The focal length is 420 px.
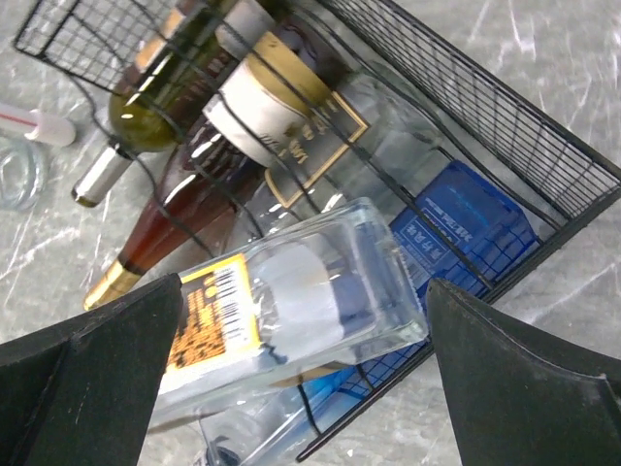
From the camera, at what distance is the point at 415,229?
270 millimetres

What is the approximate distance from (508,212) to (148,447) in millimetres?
417

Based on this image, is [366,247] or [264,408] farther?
[264,408]

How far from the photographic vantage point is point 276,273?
7.35 inches

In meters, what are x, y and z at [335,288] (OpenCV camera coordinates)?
(0.010, 0.023, 0.177)

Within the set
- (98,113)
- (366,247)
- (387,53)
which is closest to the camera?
(366,247)

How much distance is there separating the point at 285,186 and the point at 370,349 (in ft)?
0.470

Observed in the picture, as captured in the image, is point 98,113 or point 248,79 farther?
point 98,113

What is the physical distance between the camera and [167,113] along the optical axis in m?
0.374

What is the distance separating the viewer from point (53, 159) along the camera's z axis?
20.71 inches

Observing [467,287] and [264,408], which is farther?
[264,408]

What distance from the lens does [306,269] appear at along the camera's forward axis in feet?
0.601

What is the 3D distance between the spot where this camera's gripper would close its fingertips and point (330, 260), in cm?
3.4

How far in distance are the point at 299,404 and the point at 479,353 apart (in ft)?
0.737

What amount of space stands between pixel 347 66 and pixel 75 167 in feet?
1.199

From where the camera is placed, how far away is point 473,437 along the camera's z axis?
101 mm

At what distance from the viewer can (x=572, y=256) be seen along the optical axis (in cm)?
29.5

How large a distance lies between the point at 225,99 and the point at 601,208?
0.257 m

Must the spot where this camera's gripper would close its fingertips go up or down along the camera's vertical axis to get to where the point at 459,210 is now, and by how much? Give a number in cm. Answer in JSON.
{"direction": "up", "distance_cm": 3.2}

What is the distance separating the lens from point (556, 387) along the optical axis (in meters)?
0.064

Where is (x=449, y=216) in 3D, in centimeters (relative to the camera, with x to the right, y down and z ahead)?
(8.7, -1.1, 26.0)

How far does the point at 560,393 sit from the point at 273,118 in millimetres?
289

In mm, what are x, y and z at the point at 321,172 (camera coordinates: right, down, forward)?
(7, -40, 276)

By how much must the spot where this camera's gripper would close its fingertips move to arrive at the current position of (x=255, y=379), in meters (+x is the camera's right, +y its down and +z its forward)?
(-0.020, 0.044, 0.031)

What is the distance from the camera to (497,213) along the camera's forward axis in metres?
0.246

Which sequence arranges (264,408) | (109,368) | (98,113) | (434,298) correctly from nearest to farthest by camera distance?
(109,368), (434,298), (264,408), (98,113)

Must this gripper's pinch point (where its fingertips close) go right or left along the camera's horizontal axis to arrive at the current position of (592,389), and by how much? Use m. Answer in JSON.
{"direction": "right", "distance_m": 0.041}
